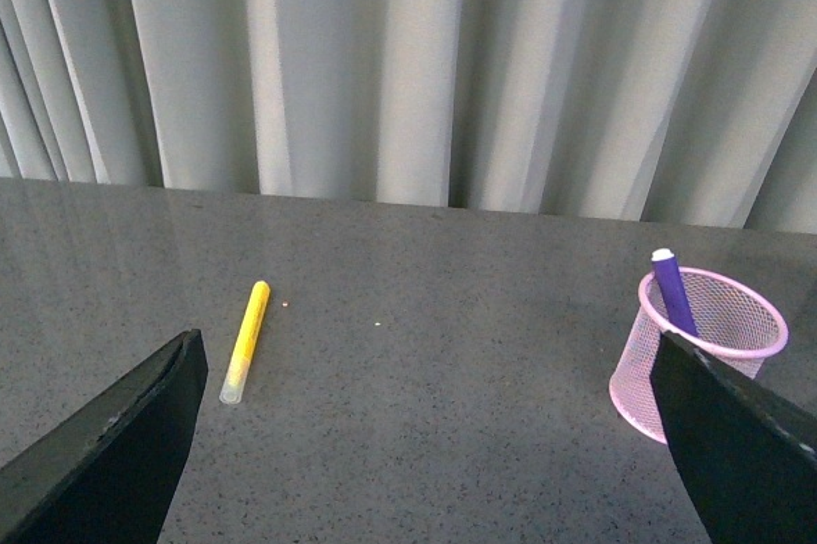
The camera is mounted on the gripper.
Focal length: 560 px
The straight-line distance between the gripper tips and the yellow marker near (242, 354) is 14 in.
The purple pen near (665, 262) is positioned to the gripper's right.
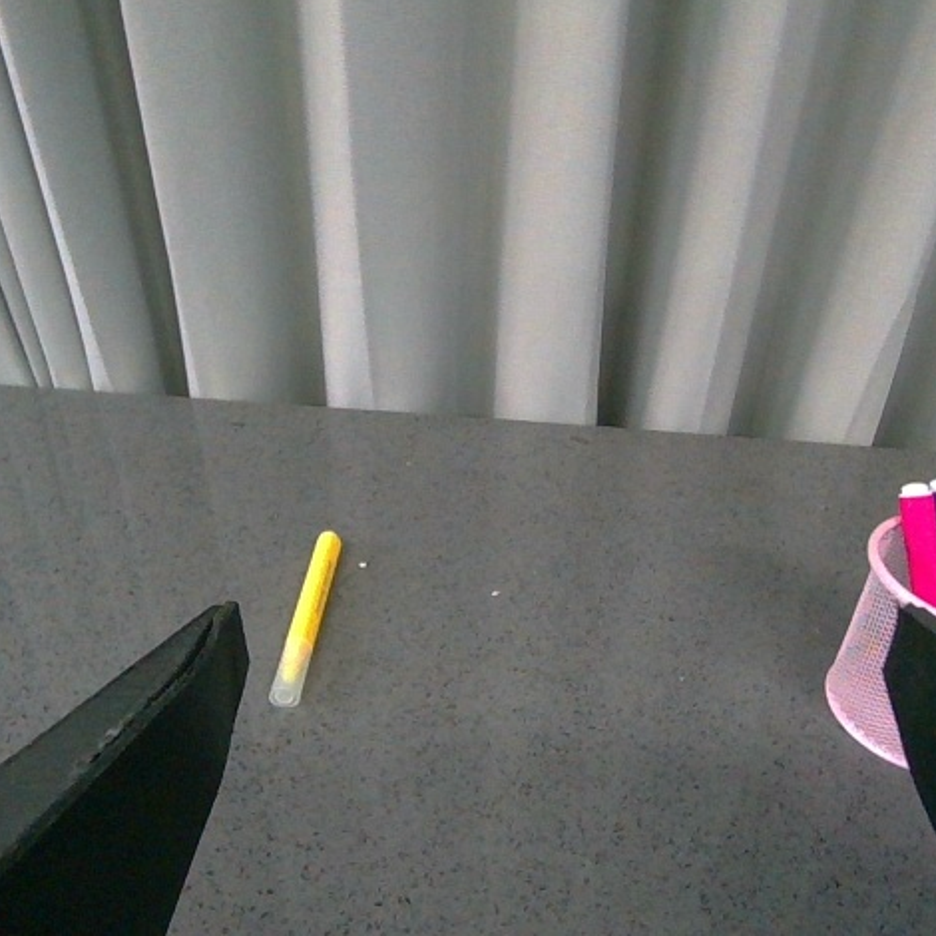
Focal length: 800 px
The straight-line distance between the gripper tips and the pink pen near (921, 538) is 13 in.
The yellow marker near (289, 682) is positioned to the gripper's left.
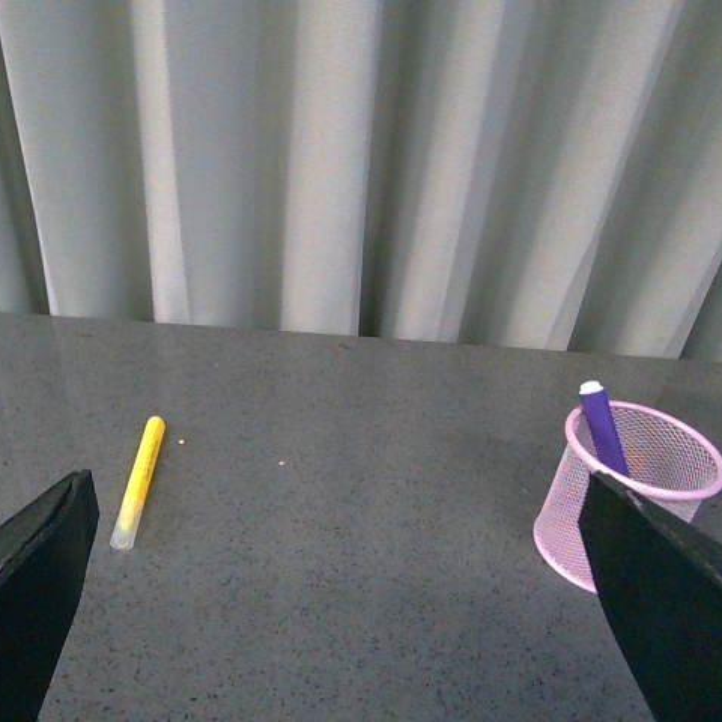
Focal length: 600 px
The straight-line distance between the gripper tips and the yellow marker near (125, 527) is 13 in.
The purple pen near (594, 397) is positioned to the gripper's right.
